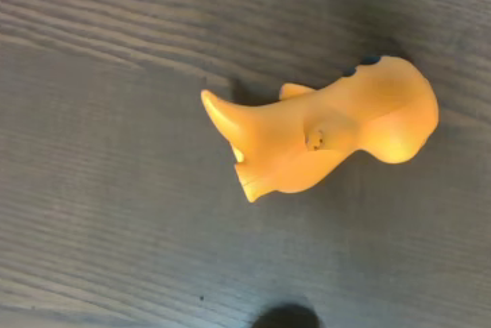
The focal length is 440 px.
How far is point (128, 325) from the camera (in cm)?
30.9
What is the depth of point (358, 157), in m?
0.323
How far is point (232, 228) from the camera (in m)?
0.317
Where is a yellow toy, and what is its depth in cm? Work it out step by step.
Location: (293, 137)
Opposite edges: (231, 145), (435, 102)
Size in the image = sqrt((435 - 231)^2 + (145 - 102)^2) = 208 px
True size ≈ 13.0 cm
Distance = focal length * true size / size in the image = 440 * 13.0 / 208 = 27.5 cm
